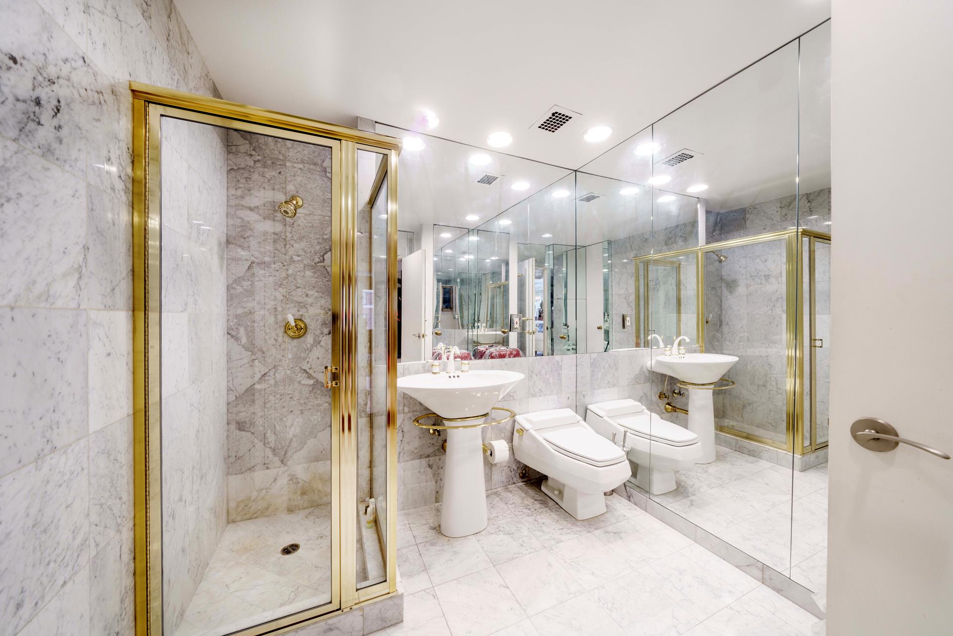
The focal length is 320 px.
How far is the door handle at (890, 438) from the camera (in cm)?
62.6
